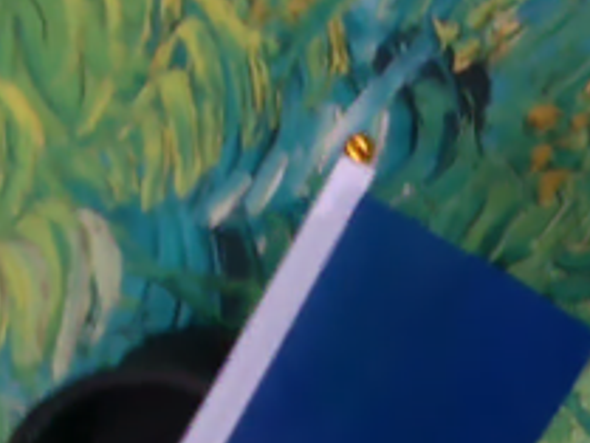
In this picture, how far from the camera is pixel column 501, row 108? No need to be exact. Its depth is about 45 centimeters.
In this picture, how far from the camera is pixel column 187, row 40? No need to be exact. Its depth is about 46 centimeters.
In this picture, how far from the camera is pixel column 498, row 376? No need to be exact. Its depth is about 41 centimeters.
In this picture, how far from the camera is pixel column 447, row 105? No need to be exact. Its depth is about 45 centimeters.
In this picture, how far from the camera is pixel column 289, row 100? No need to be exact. Its depth is about 45 centimeters.
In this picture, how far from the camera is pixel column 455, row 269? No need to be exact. Its depth is about 38 centimeters.
